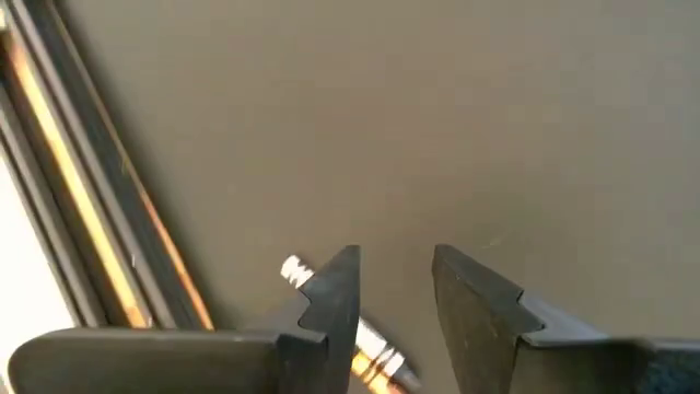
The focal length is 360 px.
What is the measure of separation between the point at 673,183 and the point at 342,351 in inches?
6.32

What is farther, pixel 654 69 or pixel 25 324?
pixel 25 324

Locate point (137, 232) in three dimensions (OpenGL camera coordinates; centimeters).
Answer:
(-12.5, -1.9, -20.4)

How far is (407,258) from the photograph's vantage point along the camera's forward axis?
7.04 inches

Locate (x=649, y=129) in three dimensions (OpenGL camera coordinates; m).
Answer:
(0.127, 0.030, -0.150)

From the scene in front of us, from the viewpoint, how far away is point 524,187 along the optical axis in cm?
16.3

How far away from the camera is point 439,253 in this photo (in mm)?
95

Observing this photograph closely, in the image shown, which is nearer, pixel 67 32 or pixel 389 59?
pixel 389 59

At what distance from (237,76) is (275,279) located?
0.389 ft

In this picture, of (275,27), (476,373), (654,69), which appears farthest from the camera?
(275,27)

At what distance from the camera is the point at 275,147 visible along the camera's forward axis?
198 millimetres

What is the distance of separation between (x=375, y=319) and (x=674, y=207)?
0.465ft

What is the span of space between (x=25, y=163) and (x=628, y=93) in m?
0.336

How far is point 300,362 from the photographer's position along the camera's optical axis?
4.7 cm

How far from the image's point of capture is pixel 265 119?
0.654ft

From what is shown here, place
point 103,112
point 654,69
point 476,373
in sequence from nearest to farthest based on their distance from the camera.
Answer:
point 476,373 → point 654,69 → point 103,112

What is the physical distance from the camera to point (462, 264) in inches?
3.39

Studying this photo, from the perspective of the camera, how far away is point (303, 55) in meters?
0.192

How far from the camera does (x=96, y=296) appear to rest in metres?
0.209

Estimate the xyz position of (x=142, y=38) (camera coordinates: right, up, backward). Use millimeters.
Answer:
(-133, 102, -222)

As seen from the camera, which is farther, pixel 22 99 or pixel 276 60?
pixel 22 99

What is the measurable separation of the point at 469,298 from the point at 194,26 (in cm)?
22.2

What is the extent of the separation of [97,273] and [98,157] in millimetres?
70
